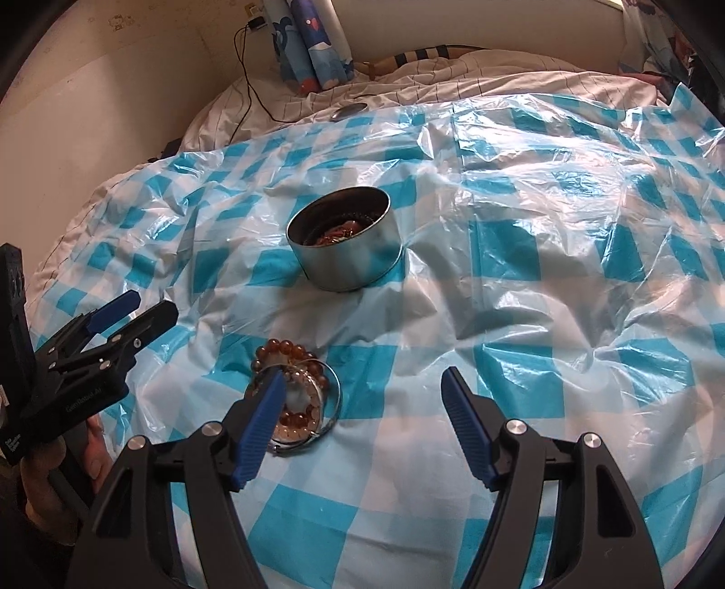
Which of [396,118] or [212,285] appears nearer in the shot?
[212,285]

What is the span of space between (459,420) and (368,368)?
100 millimetres

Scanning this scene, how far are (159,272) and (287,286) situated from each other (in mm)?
295

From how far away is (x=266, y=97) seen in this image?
0.68 m

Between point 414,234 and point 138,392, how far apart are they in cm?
29.8

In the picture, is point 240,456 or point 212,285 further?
point 212,285

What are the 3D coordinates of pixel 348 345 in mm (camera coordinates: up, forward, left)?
(-30, 204, 12)

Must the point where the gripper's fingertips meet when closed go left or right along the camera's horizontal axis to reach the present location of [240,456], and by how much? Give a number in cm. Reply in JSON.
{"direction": "left", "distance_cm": 3.7}

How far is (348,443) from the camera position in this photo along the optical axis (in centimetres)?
15.5

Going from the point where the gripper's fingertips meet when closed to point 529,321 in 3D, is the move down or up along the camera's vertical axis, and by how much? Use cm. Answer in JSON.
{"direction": "up", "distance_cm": 2.5}

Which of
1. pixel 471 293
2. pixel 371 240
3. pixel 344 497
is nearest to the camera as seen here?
pixel 344 497

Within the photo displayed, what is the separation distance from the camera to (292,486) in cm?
13.7

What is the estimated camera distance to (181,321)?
11.57 inches

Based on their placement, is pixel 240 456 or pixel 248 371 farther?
pixel 248 371

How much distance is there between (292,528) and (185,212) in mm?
567

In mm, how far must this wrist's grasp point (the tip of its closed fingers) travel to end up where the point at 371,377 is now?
54

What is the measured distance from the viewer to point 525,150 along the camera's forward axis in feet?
0.94

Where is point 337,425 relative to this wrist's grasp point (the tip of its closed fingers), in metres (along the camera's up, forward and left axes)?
(-0.042, 0.039, 0.018)

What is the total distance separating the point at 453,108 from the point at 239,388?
0.61m

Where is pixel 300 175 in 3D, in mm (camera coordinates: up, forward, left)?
(192, 377, 95)

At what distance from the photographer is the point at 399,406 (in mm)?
158

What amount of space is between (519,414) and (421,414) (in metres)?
0.06

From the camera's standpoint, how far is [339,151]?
1.430 feet

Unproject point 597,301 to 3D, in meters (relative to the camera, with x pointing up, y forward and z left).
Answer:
(0.002, 0.152, -0.172)

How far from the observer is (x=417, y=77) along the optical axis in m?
0.58

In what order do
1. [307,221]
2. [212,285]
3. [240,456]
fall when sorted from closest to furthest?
[240,456] < [307,221] < [212,285]

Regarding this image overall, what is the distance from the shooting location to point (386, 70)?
2.217 feet
